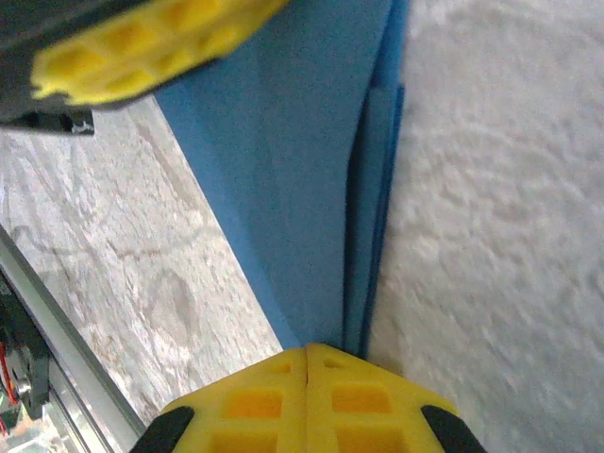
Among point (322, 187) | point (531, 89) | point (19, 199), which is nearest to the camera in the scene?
point (531, 89)

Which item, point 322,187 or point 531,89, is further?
point 322,187

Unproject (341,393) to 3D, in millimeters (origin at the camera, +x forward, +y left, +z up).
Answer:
(71, -7, -32)

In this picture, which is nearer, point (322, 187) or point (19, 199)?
point (322, 187)

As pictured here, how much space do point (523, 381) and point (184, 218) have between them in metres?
0.106

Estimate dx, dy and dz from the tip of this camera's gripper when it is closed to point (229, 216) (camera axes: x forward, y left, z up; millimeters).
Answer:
(17, 23, 38)

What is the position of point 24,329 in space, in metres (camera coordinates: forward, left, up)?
(0.273, 0.209, -0.077)

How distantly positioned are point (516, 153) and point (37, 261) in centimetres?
28.9

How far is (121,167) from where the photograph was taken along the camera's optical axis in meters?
0.152

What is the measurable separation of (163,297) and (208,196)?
2.06 inches

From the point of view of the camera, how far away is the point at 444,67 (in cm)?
6.7

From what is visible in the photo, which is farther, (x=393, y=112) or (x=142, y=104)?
(x=142, y=104)

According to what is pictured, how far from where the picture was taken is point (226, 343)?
0.396 ft

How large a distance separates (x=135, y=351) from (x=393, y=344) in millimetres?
132

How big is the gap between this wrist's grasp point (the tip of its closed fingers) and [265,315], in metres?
0.020

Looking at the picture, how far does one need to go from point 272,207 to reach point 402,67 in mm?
46

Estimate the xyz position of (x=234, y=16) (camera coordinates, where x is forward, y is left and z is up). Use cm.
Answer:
(7.9, 1.5, 4.6)

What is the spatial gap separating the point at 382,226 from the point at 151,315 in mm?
114

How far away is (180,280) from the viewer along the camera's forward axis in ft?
0.439

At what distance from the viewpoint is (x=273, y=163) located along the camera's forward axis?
94 millimetres

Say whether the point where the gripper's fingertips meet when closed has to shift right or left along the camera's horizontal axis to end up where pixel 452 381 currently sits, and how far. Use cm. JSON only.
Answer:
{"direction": "right", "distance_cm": 2.9}

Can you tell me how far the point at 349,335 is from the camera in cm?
8.6

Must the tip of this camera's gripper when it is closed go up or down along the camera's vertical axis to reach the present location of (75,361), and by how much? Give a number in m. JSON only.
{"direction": "down", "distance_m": 0.051}

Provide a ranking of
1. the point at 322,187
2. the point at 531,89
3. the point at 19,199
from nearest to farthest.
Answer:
the point at 531,89
the point at 322,187
the point at 19,199

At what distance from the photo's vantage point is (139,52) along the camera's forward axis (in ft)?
0.246

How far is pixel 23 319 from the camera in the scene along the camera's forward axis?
0.281 metres

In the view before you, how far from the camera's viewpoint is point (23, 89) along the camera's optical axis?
0.069 m
